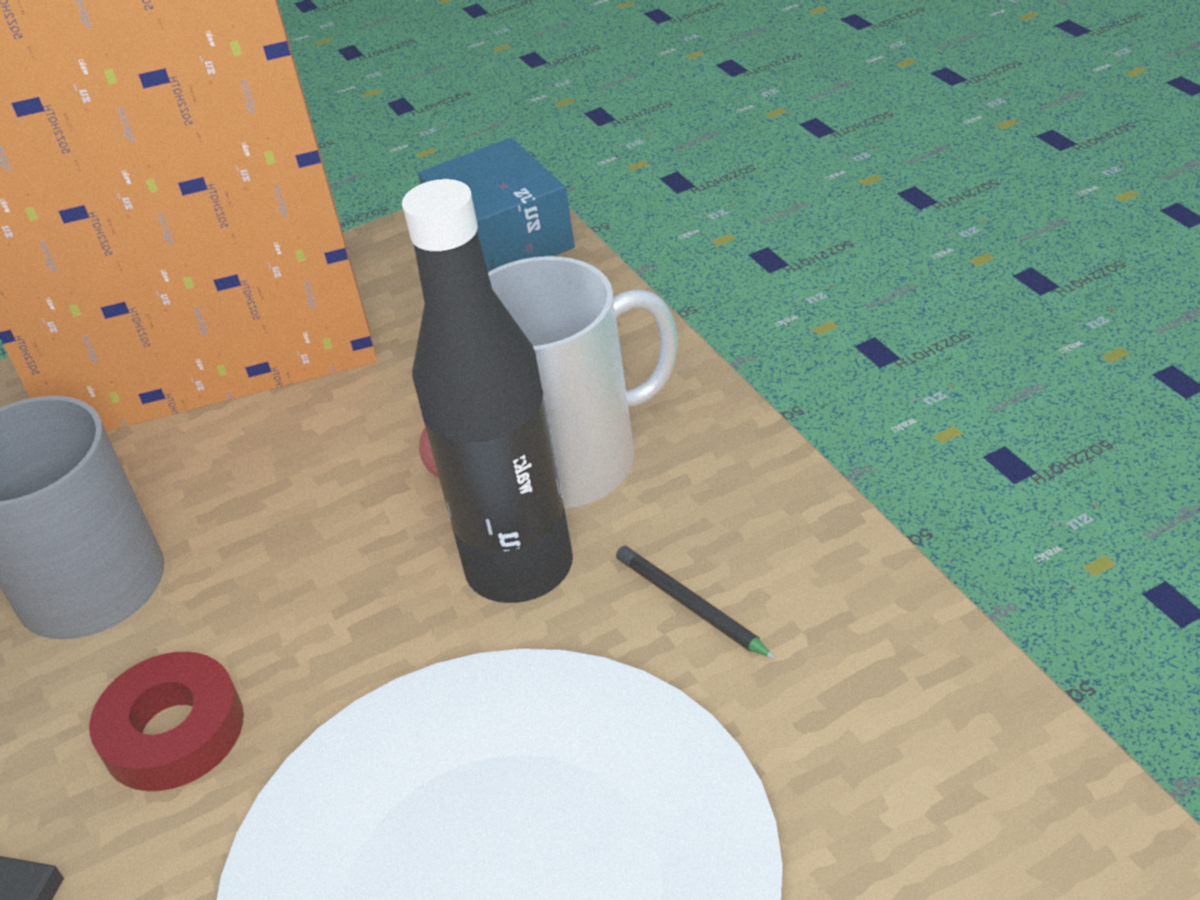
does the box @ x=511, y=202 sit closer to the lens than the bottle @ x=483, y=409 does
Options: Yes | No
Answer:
No
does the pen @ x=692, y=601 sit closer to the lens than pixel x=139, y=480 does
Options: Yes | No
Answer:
Yes
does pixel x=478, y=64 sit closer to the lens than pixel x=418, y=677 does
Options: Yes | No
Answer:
No
